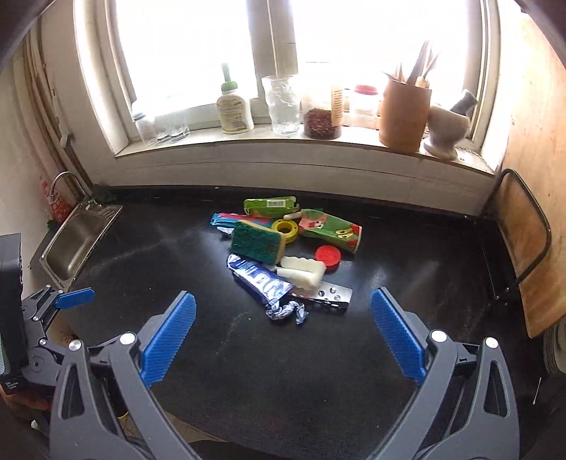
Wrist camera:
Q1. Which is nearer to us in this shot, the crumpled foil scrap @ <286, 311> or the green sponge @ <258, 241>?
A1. The crumpled foil scrap.

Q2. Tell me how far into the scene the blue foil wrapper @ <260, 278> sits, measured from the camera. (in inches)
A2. Around 14.5 inches.

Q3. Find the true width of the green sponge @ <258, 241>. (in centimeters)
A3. Around 6.6 centimeters.

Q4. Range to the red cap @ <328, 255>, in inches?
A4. Around 15.9 inches.

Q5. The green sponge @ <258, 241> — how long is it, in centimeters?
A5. Around 10.5 centimeters.

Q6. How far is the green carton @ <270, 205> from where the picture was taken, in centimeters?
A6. Around 46.4 centimeters.

